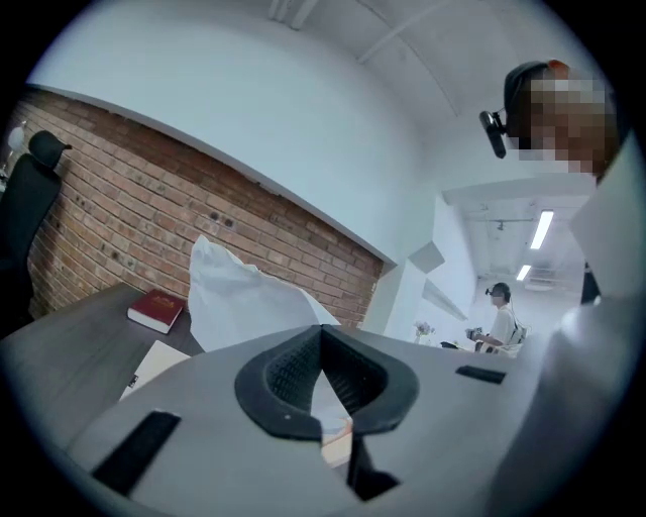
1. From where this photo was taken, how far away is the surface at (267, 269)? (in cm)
Looks like 73.5 centimetres.
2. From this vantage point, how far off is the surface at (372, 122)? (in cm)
Its depth is about 89.8 centimetres.
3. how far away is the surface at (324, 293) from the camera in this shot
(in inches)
I'd estimate 36.0 inches.
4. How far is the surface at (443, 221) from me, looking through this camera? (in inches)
41.2 inches, roughly.
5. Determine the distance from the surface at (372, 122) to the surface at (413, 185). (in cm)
approx 64.1 centimetres
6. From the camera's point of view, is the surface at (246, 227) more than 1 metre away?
No
